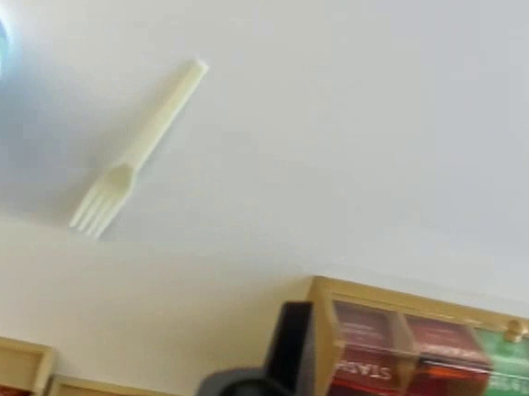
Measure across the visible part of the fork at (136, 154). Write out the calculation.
Physical size ≈ 15.4 cm
Opposite edges: (81, 232), (204, 62)
Size in pixels = √((204 - 81)² + (232 - 62)²) = 210 px
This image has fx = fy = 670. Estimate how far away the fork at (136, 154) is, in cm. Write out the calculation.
Depth = focal length × physical size / size in pixels = 670 × 15.4 / 210 = 49.1 cm
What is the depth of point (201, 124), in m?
0.480
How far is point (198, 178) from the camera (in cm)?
49.9
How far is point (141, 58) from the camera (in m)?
0.450
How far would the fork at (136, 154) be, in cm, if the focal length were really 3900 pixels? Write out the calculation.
Depth = focal length × physical size / size in pixels = 3900 × 15.4 / 210 = 286.0 cm
